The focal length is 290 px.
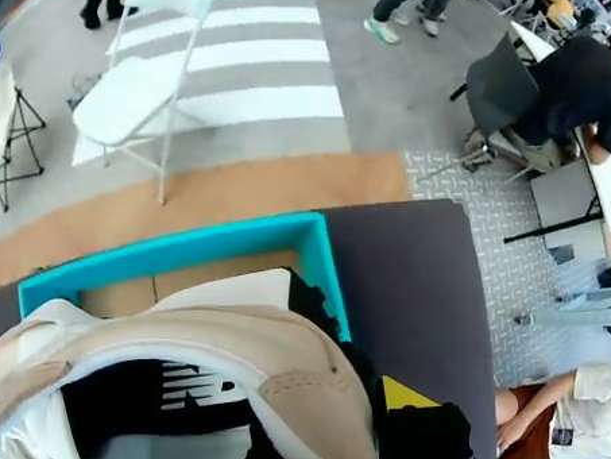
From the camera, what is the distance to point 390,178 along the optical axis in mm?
1335

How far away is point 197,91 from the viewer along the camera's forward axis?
1.310 metres

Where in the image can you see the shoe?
(182, 375)

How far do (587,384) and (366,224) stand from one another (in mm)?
930

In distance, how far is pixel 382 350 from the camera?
38.5 centimetres

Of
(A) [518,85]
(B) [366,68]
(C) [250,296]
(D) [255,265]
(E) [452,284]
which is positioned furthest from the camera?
(B) [366,68]

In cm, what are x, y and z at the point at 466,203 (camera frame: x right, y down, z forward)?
(88.2, -17.4, 140.7)

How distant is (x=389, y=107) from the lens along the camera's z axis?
148.0 centimetres

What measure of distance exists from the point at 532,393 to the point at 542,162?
39.51 inches

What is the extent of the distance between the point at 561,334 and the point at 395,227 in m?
2.035

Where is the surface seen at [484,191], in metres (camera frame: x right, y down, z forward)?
(1.058, -0.271, 1.462)

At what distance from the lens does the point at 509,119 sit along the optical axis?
802 mm

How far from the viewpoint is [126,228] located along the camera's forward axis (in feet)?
3.524

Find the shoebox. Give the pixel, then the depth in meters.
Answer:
[324, 258], 0.258 meters

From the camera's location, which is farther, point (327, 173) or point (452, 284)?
point (327, 173)

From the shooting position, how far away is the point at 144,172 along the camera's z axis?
1.149m

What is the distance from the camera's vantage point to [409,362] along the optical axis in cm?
38.5

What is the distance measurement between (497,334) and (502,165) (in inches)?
44.42

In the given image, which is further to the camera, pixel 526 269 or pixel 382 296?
pixel 526 269
